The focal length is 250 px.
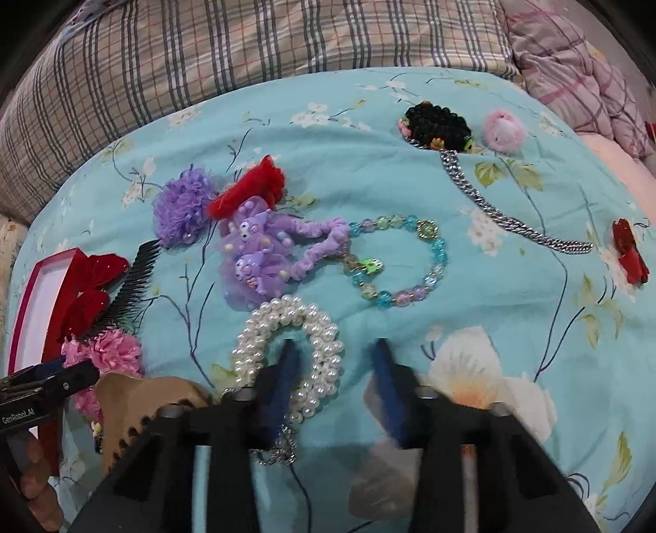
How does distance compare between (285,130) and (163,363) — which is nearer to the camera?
(163,363)

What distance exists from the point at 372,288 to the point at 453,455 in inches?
3.71

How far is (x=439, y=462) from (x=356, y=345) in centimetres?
7.5

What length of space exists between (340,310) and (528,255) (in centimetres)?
12.6

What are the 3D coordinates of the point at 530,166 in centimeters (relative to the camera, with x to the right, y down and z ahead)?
(18.0, -10.6, 16.1)

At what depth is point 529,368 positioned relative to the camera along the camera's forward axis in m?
0.095

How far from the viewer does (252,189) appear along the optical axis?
0.150 m

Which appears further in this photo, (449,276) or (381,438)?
(449,276)

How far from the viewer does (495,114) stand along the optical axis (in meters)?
0.167

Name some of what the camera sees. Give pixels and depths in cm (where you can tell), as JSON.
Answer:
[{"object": "pearl scrunchie", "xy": [288, 329], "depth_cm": 12.8}, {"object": "silver chain", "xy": [507, 223]}, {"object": "beaded bracelet", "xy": [410, 262]}]

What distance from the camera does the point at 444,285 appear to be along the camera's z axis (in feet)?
0.418

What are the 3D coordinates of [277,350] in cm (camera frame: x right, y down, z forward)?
(-2.8, 3.4, 12.3)

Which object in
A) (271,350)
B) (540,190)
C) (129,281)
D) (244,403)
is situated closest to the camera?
(244,403)

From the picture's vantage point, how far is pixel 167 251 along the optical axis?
0.194 meters

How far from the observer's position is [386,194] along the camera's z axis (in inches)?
6.44

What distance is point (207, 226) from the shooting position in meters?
0.192

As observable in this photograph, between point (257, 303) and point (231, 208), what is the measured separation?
0.063 meters

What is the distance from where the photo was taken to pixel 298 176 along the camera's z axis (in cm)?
18.7
